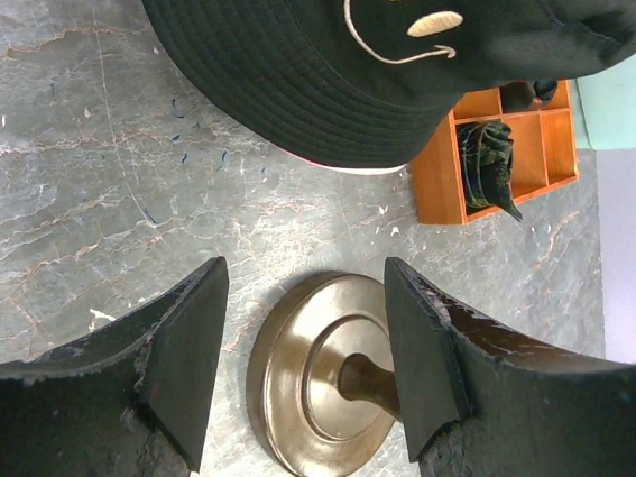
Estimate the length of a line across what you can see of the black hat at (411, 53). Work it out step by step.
Actual size ~ 19.1 cm
Edge pixels: (168, 53), (633, 53)
Size in pixels = 633 - 168 = 465 px
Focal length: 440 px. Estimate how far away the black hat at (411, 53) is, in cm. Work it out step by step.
Depth = focal length * actual size / size in pixels = 440 * 19.1 / 465 = 18.1 cm
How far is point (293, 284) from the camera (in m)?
0.328
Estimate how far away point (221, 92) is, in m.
0.205
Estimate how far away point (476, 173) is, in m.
0.378
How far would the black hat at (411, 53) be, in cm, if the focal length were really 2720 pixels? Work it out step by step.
Depth = focal length * actual size / size in pixels = 2720 * 19.1 / 465 = 111.7 cm
